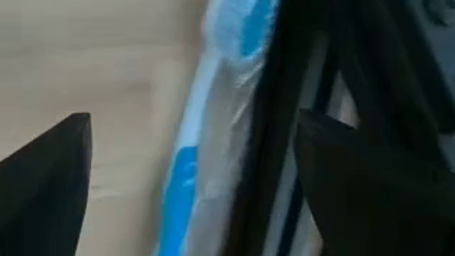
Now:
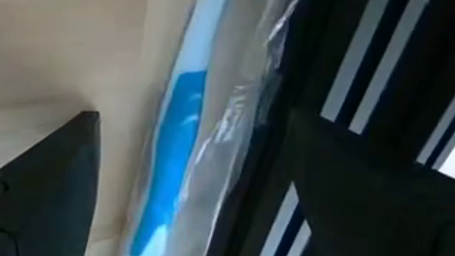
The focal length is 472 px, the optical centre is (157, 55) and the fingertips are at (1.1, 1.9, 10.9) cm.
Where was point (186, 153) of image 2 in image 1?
[187, 210]
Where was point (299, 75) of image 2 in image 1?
[266, 141]
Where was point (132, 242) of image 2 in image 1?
out of view
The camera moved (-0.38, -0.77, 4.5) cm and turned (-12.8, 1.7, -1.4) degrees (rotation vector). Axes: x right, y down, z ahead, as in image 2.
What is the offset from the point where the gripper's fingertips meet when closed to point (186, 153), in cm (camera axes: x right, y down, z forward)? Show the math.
Same point in image 1: (187, 210)
Lens distortion: small
Corrected for the turn = (187, 210) rotated by (12.8, -1.7, 1.4) degrees = (169, 100)
Parallax in y = 100 − 153 = -53 px
Pixels from centre = 100 − 55 = 45 px
Depth = (focal length × move down − pixels from centre × move ahead) / parallax = (472 × (-0.77) − 45 × 4.5) / (-53) = (-363.44 − 202.5) / (-53) = -565.94 / (-53) = 10.7 cm
Right of the camera = (x − centre x) × depth / focal length = (186 − 157) × 10.7 / 472 = 0.7 cm
Down from the camera = (y − centre y) × depth / focal length = (153 − 55) × 10.7 / 472 = 2.2 cm
From the fingertips = (right, down, depth) − fingertips = (0.7, 2.2, 10.7) − (1.1, 1.9, 10.9) = (-0.4, 0.3, -0.2) cm
If I closed now, would that point be between the fingertips? yes
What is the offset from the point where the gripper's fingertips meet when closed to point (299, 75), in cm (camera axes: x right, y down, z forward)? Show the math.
Same point in image 1: (266, 141)
Lens distortion: small
Corrected for the turn = (266, 141) rotated by (12.8, -1.7, 1.4) degrees = (249, 37)
Parallax in x = 249 − 299 = -50 px
Pixels from centre = 249 − 157 = 92 px
Depth = (focal length × move right − pixels from centre × move ahead) / parallax = (472 × (-0.38) − 92 × 4.5) / (-50) = (-179.36 − 414) / (-50) = -593.36 / (-50) = 11.9 cm
Right of the camera = (x − centre x) × depth / focal length = (299 − 157) × 11.9 / 472 = 3.6 cm
Down from the camera = (y − centre y) × depth / focal length = (75 − 55) × 11.9 / 472 = 0.5 cm
From the fingertips = (right, down, depth) − fingertips = (3.6, 0.5, 11.9) − (1.1, 1.9, 10.9) = (2.5, -1.4, 1.0) cm
If I closed now, would that point be between the fingertips? maybe
